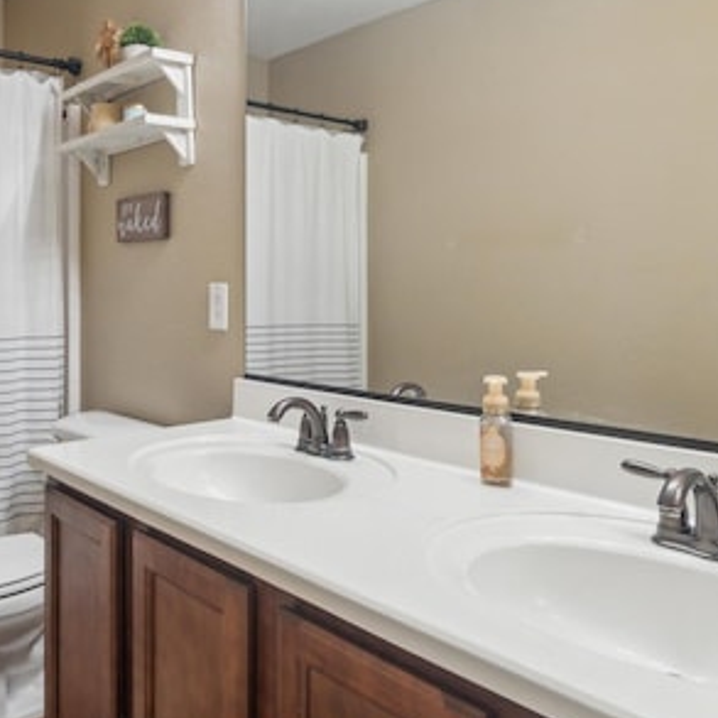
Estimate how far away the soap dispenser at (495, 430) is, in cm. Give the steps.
Edges: (495, 374), (495, 486)
True span ≈ 18.8 cm
Span in pixels = 486 − 374 = 112 px
Focal length ≈ 750 px
Distance from the camera = focal length × true span / span in pixels = 750 × 18.8 / 112 = 125.9 cm
